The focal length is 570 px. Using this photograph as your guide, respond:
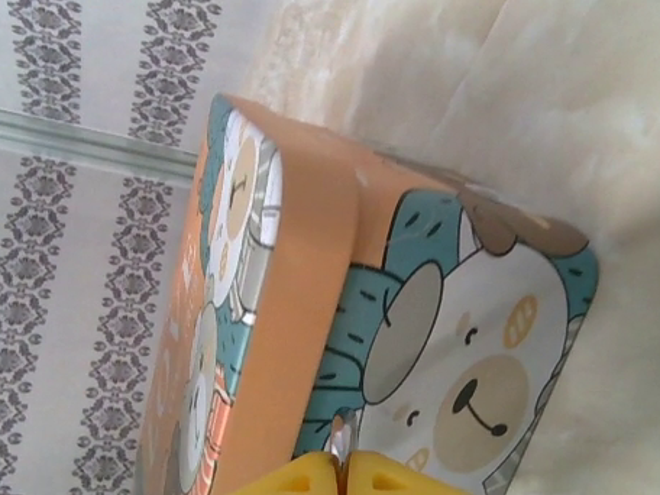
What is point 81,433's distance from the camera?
0.693 metres

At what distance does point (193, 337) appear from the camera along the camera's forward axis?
14.7cm

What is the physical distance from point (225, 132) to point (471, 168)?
74 mm

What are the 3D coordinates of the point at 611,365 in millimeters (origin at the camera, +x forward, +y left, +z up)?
(113, -57, -24)

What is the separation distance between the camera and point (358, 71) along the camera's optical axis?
0.918 feet

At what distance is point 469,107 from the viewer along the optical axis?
7.10 inches

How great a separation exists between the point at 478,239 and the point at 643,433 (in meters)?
0.047

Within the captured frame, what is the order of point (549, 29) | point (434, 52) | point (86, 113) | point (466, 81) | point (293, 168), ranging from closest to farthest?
point (293, 168) < point (549, 29) < point (466, 81) < point (434, 52) < point (86, 113)

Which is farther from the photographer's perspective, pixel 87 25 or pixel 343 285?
pixel 87 25

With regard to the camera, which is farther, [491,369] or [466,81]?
[466,81]

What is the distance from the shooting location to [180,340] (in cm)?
17.1

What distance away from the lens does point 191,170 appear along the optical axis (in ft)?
2.780

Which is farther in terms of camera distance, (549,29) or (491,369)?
(549,29)

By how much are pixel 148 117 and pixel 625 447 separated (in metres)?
0.752

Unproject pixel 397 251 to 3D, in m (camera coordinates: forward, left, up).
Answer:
(0.101, -0.012, -0.001)

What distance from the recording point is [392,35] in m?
0.248

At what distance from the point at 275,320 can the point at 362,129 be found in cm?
18.2

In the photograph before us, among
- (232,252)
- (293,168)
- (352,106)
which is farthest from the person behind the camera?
(352,106)

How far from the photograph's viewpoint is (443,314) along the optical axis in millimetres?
110

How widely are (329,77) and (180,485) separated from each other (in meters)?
0.249

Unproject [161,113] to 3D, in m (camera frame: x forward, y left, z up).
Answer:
(0.756, 0.221, 0.175)

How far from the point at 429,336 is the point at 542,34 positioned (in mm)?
94

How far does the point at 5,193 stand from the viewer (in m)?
0.755
